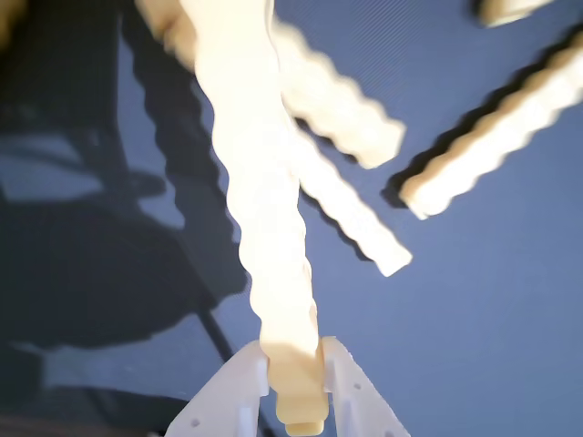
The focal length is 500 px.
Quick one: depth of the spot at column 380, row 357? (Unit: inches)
Around 6.8 inches.
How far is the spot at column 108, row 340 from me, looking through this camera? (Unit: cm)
Around 15.7 centimeters.
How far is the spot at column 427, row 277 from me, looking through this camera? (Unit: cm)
Around 16.5 centimeters.
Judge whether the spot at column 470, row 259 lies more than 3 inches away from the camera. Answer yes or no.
Yes.
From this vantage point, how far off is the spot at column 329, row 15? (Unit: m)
Around 0.134 meters.
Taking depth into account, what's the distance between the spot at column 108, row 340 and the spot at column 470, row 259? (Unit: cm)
Around 13.0 centimeters.
